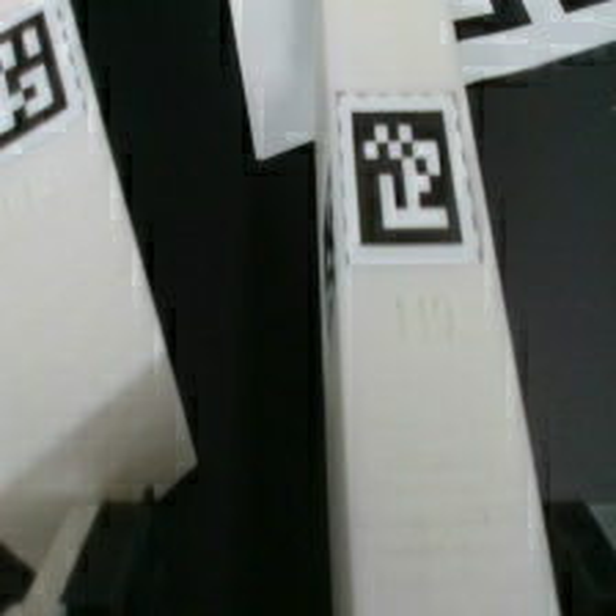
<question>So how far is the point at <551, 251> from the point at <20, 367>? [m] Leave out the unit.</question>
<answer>0.125</answer>
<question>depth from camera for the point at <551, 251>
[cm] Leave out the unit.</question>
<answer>12.1</answer>
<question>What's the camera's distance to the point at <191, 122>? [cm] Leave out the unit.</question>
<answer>13.0</answer>
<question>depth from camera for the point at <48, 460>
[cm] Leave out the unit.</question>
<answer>7.1</answer>
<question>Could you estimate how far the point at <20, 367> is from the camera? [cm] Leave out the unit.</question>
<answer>7.2</answer>
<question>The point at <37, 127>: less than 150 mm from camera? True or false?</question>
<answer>True</answer>
